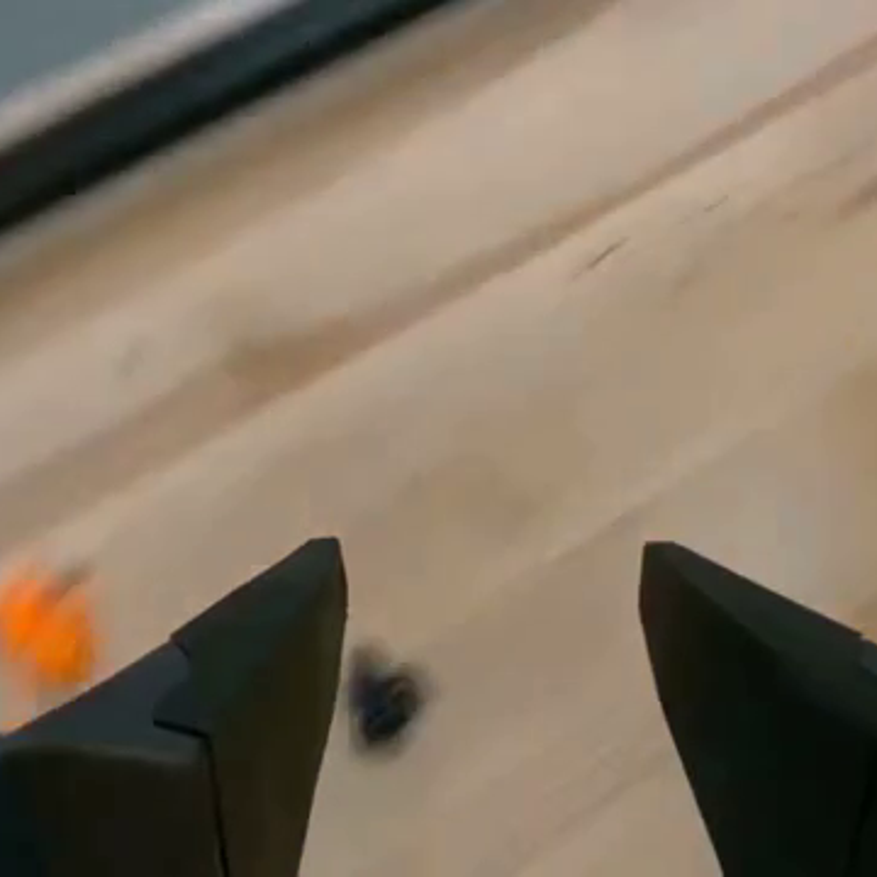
The axial distance from the jaws to the orange trinket is 10.6 cm.
Relative to the jaws, the side-to-side position of the orange trinket is 12.8 cm left.
